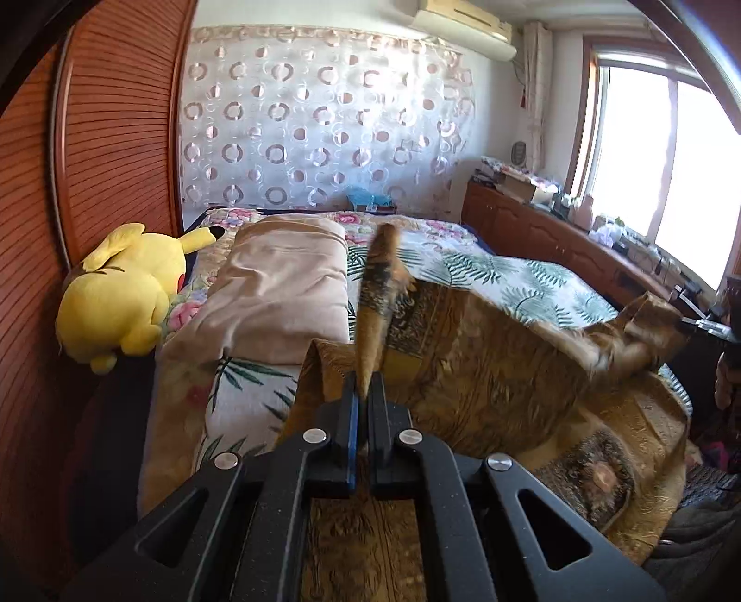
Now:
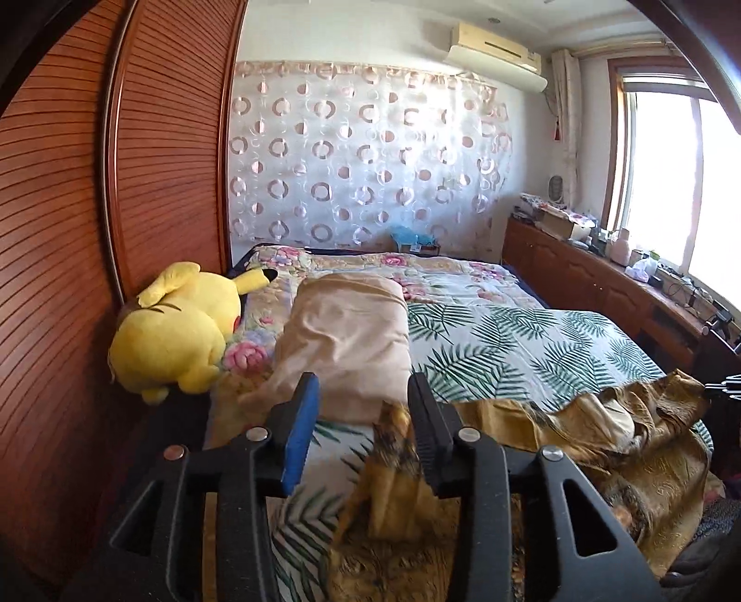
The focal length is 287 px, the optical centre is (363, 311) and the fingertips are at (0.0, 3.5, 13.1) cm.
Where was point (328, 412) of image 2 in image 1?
[251, 352]
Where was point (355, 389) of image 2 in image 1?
[280, 325]
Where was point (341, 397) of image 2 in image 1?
[265, 334]
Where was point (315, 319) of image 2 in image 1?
[244, 257]
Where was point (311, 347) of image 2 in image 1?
[236, 284]
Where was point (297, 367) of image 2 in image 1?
[219, 306]
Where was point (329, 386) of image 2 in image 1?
[252, 323]
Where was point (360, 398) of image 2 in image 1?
[285, 335]
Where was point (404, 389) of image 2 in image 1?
[336, 325]
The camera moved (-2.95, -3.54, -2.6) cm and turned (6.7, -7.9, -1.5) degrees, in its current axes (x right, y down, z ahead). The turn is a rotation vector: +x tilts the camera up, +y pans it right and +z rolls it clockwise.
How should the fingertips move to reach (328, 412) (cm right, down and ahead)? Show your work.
In image 1: (251, 352)
Lens distortion: too large to triangulate
Estimated depth ≈ 25.1 cm
Right of the camera ≈ -3.2 cm
Down from the camera ≈ 9.3 cm
From the fingertips = (right, down, depth) − fingertips = (-3.2, 9.3, 25.1) − (0.0, 3.5, 13.1) = (-3.2, 5.8, 12.0) cm
Is that point where the fingertips would close? no
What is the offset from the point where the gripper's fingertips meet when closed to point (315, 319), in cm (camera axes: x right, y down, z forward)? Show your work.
In image 1: (244, 257)
Lens distortion: too large to triangulate
Estimated depth ≈ 33.6 cm
Right of the camera = (x − centre x) × depth / focal length = (315 − 363) × 33.6 / 287 = -5.6 cm
Down from the camera = (y − centre y) × depth / focal length = (319 − 311) × 33.6 / 287 = 0.9 cm
From the fingertips = (right, down, depth) − fingertips = (-5.6, 0.9, 33.6) − (0.0, 3.5, 13.1) = (-5.6, -2.6, 20.5) cm
Is that point where the fingertips would close? no
